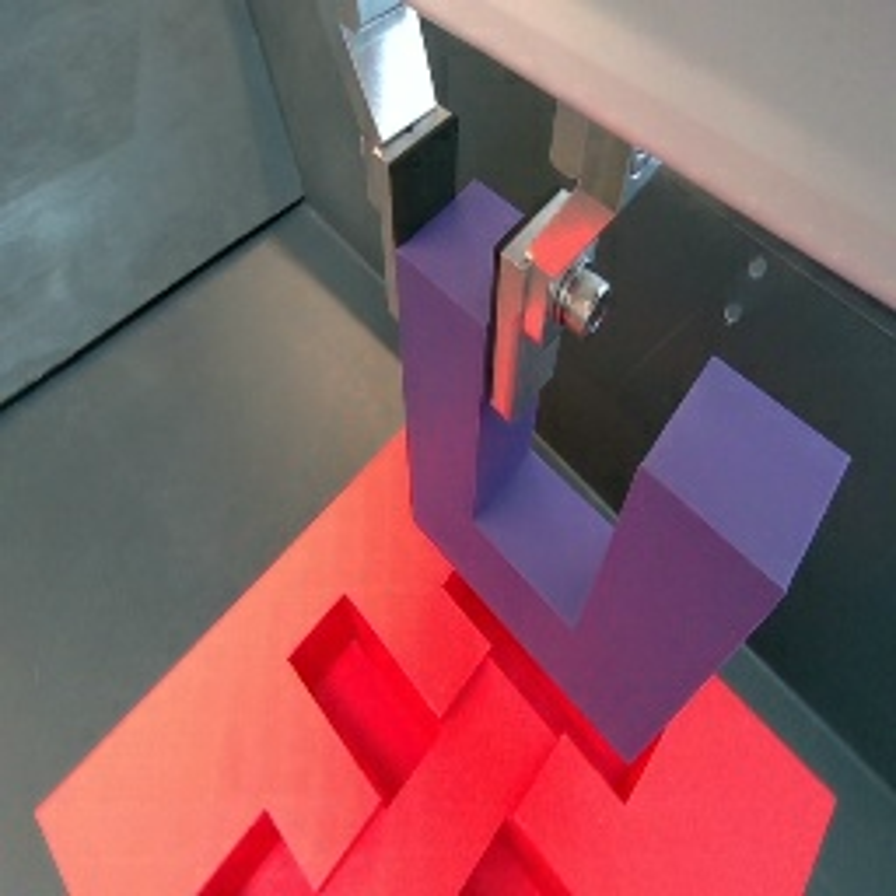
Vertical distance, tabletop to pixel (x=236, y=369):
0 centimetres
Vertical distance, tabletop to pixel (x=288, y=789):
5 centimetres
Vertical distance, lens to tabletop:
29 centimetres
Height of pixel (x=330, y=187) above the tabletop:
3 centimetres
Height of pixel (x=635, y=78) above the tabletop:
25 centimetres
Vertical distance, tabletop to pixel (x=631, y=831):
5 centimetres
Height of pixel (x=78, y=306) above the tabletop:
2 centimetres
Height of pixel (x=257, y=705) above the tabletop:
5 centimetres
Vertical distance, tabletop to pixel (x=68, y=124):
8 centimetres
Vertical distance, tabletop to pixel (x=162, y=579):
0 centimetres
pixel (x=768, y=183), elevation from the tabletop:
25 centimetres
